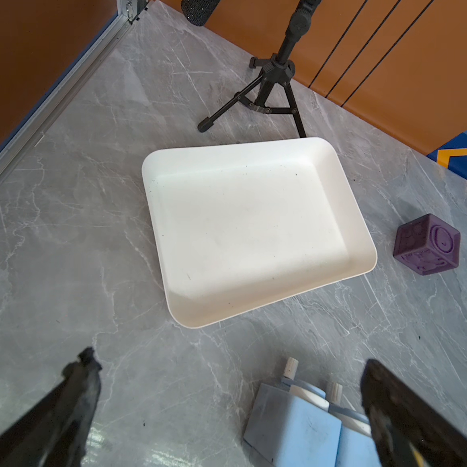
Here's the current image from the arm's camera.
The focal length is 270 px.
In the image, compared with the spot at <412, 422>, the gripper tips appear higher.
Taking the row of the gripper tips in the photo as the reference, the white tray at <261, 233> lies above it.
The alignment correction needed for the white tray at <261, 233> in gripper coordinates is 36 mm right and 85 mm down.
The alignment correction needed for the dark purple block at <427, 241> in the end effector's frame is 265 mm right and 101 mm down.
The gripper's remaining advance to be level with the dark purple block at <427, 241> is 256 mm.
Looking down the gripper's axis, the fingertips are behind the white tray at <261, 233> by 250 mm.
